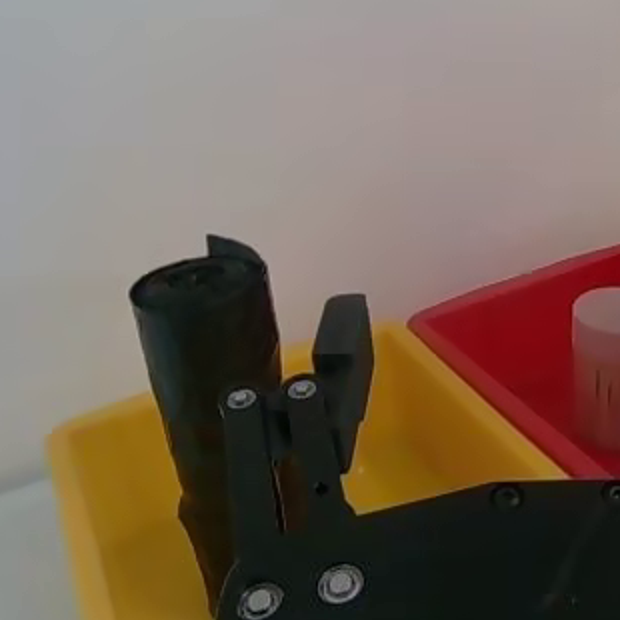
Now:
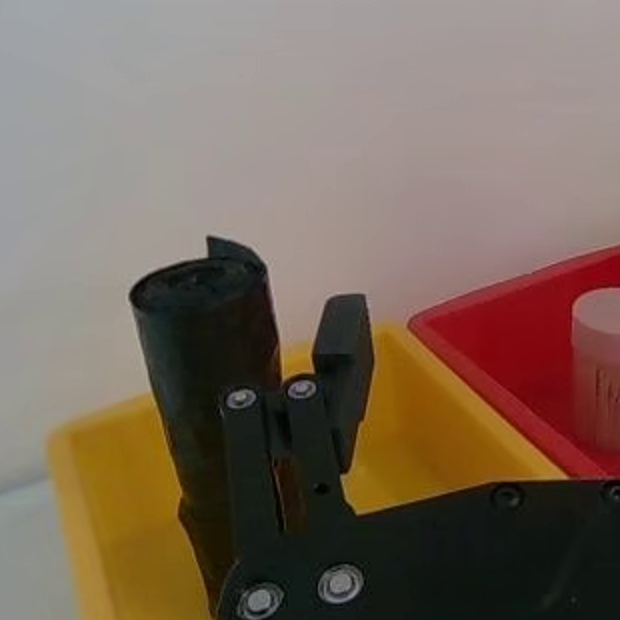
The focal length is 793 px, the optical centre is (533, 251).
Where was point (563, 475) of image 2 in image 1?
[564, 474]
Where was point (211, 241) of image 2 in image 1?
[211, 239]
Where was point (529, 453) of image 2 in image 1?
[529, 452]
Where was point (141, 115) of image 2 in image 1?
[140, 113]
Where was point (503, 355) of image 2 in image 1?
[503, 354]
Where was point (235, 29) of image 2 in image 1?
[234, 27]
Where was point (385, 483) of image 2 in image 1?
[385, 482]
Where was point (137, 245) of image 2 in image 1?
[136, 244]
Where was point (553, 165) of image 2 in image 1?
[553, 164]
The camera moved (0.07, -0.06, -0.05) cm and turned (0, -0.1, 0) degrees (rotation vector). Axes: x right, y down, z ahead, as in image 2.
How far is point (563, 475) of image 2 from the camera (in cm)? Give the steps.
Match in image 1: (564, 474)
Lens distortion: small
Without the rotation = (564, 474) rotated by (0, 0.1, 0) degrees = (565, 474)
Parallax in x = 565 - 563 = 2 px, too small to triangulate
Depth by eye: about 33.0 cm
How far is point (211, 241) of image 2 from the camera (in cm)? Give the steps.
Match in image 1: (211, 239)
Lens distortion: small
Without the rotation = (211, 239) rotated by (0, 0.1, 0) degrees = (213, 239)
Parallax in x = 213 - 211 = 2 px, too small to triangulate
Depth by eye: about 32.6 cm
